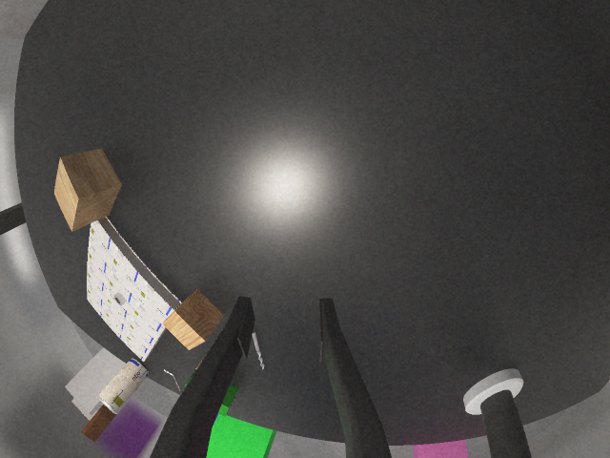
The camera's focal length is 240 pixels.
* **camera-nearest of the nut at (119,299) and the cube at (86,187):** cube
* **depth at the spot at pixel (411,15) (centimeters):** 10.4
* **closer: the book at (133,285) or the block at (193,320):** block
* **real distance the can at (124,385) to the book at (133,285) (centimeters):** 29.0
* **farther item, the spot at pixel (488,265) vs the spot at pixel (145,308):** spot at pixel (145,308)
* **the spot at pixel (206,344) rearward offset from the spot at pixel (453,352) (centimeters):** 7.3
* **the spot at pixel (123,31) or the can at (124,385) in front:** spot at pixel (123,31)
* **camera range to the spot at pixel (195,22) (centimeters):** 13.1
